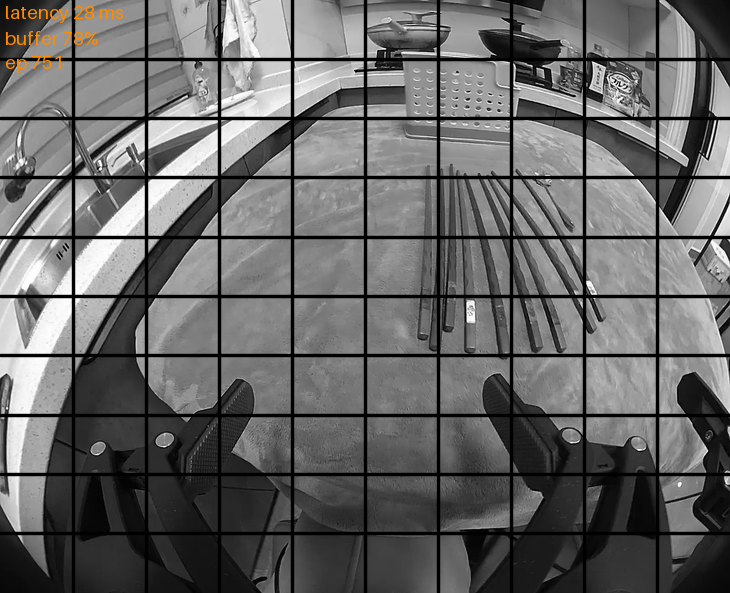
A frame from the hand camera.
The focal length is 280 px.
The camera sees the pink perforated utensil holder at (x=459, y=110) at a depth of 343 mm.
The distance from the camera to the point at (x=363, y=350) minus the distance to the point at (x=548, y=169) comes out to -140 mm.
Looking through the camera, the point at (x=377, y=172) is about 327 mm away.
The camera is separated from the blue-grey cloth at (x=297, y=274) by 232 mm.
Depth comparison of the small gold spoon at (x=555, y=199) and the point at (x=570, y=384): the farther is the small gold spoon at (x=555, y=199).
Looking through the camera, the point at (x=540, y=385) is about 154 mm away.
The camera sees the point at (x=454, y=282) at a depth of 207 mm.
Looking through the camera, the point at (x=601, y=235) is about 234 mm away.
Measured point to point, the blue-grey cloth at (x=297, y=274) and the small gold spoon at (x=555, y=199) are 314 mm apart.
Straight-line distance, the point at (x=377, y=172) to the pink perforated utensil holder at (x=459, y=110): 183 mm.
